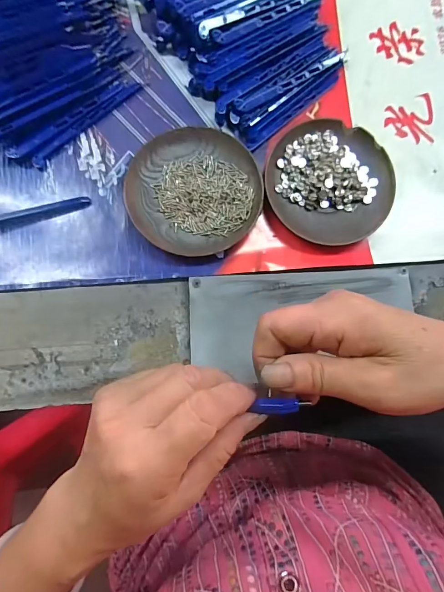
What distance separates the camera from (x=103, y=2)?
319 mm

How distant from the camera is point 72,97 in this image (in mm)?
310

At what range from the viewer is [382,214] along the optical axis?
30.3cm

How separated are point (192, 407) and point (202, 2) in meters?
0.343

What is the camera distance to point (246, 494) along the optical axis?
0.332 metres

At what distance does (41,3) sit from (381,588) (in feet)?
1.653

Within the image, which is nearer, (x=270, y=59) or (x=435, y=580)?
(x=435, y=580)

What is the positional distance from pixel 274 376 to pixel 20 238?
0.841 ft

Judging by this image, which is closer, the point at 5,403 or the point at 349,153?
the point at 5,403

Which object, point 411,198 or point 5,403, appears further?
point 411,198

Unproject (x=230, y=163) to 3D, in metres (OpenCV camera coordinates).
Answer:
(0.008, -0.120, 0.310)

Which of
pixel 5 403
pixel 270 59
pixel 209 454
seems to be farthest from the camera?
pixel 270 59

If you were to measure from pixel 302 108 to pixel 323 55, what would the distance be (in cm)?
5.3

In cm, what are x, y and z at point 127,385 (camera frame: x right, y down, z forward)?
(-5.3, 5.0, 19.0)

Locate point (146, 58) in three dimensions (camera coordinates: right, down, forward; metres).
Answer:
(-0.072, -0.228, 0.329)

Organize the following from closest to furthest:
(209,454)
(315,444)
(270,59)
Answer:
1. (209,454)
2. (270,59)
3. (315,444)

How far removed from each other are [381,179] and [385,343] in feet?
0.670

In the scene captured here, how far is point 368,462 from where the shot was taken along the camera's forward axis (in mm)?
357

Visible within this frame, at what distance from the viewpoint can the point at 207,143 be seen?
0.312 meters

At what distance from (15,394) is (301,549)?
10.03 inches

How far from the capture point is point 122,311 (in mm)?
299

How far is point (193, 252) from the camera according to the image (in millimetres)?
300

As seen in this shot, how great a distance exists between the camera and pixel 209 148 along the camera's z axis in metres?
0.312
